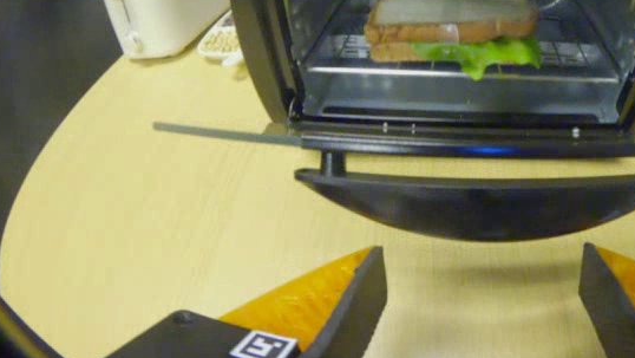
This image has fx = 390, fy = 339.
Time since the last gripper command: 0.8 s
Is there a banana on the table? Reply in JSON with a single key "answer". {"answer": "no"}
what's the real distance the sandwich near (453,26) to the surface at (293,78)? 12.3 cm
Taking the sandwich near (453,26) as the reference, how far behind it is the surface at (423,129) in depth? 5.8 cm
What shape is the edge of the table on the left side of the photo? The table's left edge is a smooth, rounded curve.
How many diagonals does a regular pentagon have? A regular pentagon has five diagonals.
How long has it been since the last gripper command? 0.8 seconds
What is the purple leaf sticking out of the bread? It's green, and looks like lettuce.
